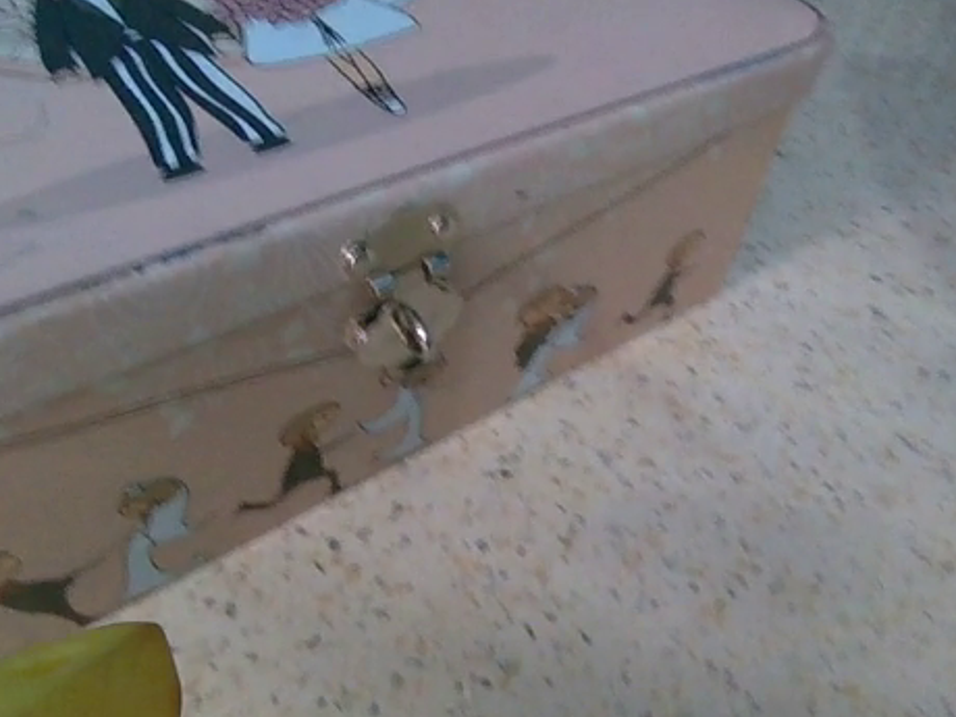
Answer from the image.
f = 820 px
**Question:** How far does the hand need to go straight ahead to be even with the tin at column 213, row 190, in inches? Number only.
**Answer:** 2.2

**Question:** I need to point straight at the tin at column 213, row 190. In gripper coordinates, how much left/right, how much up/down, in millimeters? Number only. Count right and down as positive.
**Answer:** (-56, -41)

